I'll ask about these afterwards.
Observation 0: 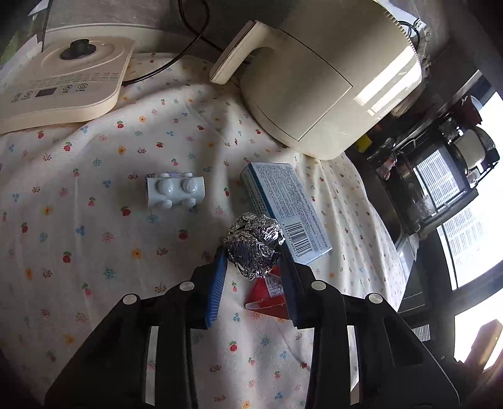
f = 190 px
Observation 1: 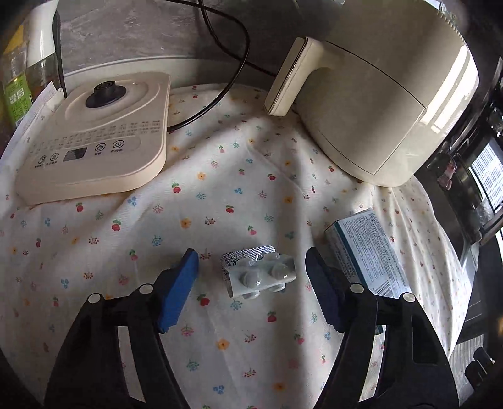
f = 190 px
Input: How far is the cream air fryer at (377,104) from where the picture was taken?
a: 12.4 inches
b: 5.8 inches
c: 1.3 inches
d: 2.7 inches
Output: b
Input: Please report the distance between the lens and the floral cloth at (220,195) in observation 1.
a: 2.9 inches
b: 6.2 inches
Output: b
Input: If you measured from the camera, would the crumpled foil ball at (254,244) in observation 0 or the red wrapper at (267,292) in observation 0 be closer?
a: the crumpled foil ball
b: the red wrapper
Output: a
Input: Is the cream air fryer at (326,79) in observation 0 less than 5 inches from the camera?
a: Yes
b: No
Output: b
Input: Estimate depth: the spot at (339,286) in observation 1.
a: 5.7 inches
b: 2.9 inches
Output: b
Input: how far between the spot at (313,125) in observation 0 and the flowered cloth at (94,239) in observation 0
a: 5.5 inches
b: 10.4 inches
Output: b
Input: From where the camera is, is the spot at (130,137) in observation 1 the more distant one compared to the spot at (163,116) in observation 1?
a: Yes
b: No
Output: b
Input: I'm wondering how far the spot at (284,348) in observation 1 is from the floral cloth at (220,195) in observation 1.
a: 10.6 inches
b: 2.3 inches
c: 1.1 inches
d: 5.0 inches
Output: d
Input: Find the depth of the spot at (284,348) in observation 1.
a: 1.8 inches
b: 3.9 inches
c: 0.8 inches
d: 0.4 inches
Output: b
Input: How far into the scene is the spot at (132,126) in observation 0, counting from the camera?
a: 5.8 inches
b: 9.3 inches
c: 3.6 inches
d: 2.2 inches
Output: a
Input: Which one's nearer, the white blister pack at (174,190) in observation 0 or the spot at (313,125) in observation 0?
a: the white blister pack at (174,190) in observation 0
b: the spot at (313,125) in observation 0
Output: a
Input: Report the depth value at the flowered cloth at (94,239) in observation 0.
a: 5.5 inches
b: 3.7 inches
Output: b
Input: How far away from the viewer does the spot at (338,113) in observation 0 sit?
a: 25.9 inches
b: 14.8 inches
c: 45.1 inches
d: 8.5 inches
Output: d
